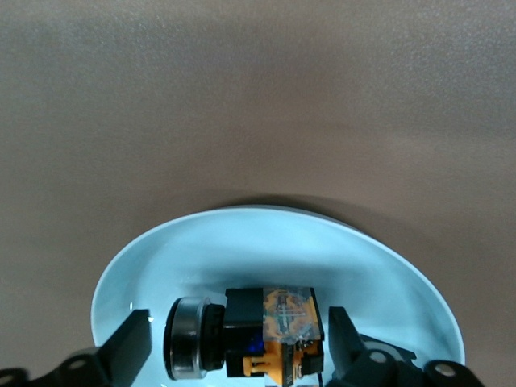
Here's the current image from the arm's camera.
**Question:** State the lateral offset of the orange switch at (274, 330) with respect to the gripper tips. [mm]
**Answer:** 16 mm right.

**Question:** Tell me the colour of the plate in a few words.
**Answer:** Light blue

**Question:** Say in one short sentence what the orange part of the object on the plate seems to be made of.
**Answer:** It seems to be made of plastic.

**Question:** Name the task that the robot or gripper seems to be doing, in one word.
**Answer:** Grasping

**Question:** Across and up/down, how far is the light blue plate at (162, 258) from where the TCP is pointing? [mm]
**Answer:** 39 mm left, then 32 mm up.

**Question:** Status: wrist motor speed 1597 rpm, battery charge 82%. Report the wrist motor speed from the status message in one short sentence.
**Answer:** The wrist motor speed is 1597 rpm.

